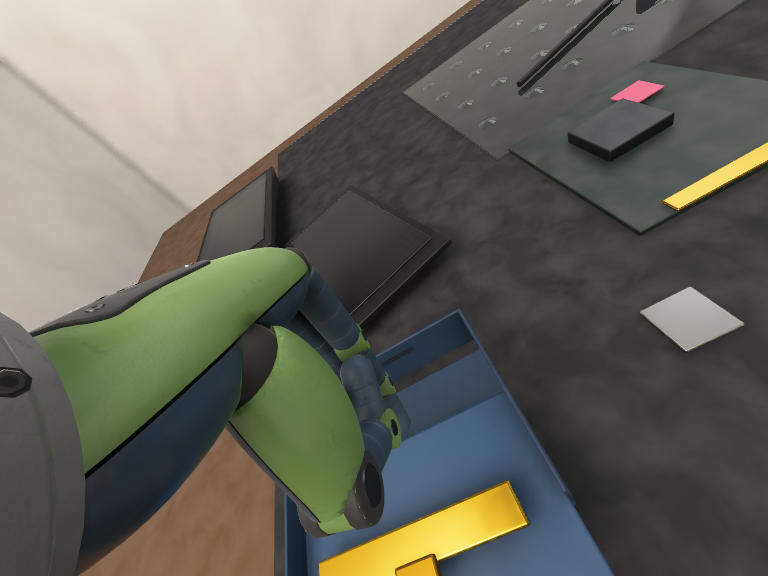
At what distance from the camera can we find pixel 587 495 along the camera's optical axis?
0.251 meters

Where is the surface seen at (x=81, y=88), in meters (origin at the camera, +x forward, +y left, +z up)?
(1.541, 1.492, 0.984)

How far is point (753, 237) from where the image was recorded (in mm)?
296

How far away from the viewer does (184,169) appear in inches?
74.13

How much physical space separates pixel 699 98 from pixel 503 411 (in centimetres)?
49.2

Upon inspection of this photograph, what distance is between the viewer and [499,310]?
1.257ft

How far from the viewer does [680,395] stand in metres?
0.258

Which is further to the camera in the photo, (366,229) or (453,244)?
(366,229)

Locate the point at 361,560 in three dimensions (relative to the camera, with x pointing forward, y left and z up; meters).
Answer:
(0.225, 0.016, -0.196)

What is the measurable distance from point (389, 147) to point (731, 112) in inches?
23.74

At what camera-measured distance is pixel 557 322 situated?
0.341 m

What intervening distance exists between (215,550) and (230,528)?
0.028 m

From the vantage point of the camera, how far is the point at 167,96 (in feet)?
5.382

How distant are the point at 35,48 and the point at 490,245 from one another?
2236mm

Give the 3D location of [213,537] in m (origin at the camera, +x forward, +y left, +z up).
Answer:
(0.410, 0.224, -0.327)

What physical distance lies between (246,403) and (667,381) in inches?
13.40

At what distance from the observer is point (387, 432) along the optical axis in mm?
130

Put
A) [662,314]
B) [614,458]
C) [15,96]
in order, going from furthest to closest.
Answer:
[15,96]
[662,314]
[614,458]

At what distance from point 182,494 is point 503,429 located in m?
0.510

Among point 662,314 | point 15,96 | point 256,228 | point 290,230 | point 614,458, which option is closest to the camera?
point 614,458

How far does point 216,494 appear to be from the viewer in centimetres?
44.8

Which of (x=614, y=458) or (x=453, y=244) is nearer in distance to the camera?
(x=614, y=458)

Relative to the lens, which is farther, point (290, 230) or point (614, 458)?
point (290, 230)
